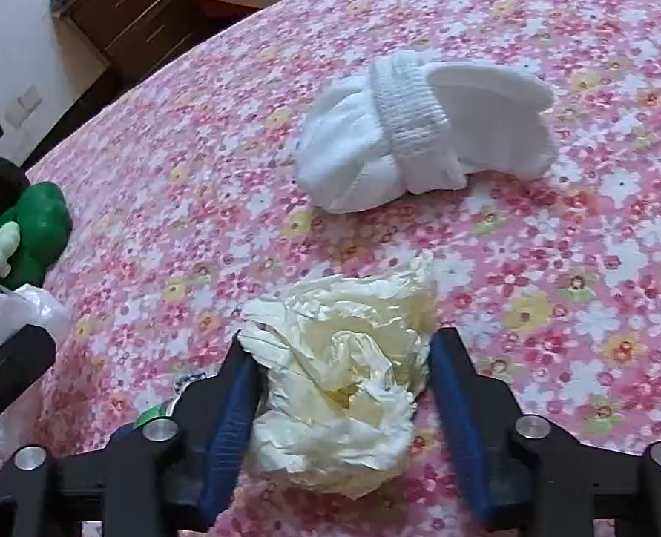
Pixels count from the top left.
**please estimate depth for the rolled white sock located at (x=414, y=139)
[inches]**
5.1 inches

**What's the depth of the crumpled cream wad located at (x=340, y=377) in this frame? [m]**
0.101 meters

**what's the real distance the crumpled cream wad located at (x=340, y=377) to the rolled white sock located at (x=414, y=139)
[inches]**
2.8 inches

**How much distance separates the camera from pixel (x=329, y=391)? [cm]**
10.1 centimeters

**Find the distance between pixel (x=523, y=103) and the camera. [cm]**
11.6 centimeters

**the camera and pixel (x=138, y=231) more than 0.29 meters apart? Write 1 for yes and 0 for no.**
0

